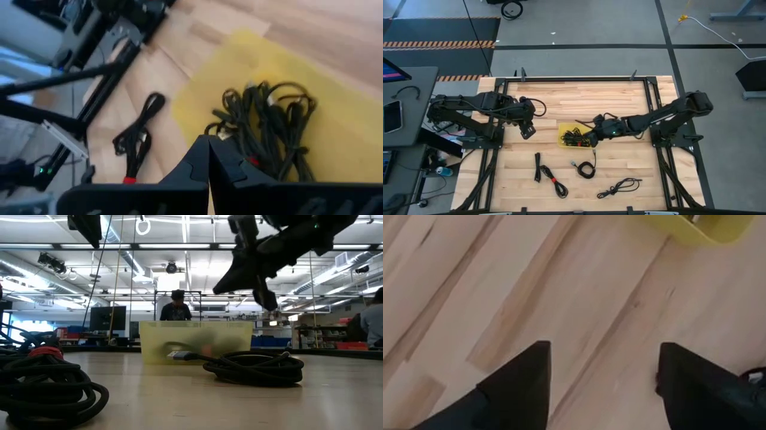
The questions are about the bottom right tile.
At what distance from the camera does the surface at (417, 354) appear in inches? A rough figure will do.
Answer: 14 inches
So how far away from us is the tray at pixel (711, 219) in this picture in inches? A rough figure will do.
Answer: 14 inches
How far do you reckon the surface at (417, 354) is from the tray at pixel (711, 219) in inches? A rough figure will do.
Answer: 12 inches
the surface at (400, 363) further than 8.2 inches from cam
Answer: Yes
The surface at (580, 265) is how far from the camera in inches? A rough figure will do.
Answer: 13 inches
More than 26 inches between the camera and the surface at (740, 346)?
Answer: No
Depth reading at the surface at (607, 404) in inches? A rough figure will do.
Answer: 14 inches
